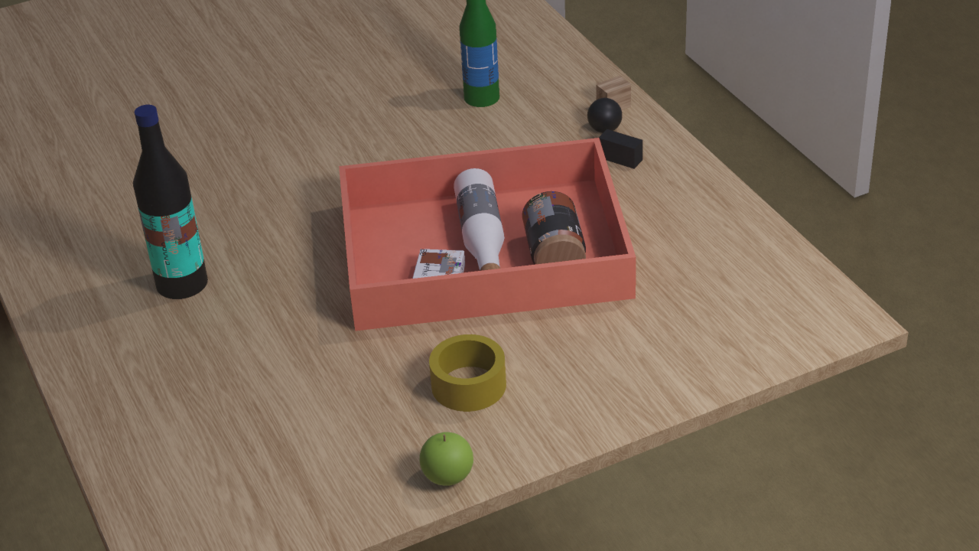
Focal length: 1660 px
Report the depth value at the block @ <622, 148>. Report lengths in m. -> 2.59 metres
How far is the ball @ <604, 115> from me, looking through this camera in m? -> 2.64 metres
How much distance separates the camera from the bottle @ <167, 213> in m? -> 2.31 metres
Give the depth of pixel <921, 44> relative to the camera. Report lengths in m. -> 4.48 metres
